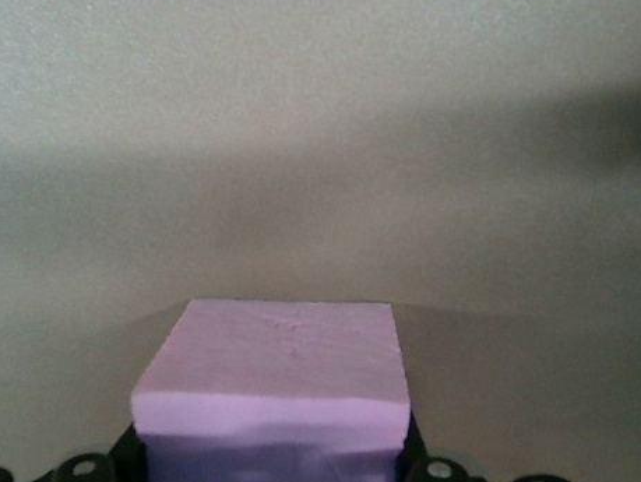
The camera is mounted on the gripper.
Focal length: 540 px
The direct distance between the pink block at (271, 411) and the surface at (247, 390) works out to 7 millimeters.
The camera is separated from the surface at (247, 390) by 121 millimeters.
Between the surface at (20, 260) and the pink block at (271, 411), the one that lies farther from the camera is the surface at (20, 260).
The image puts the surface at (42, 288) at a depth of 173 millimeters.
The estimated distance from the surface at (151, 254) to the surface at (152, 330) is 26 millimeters.
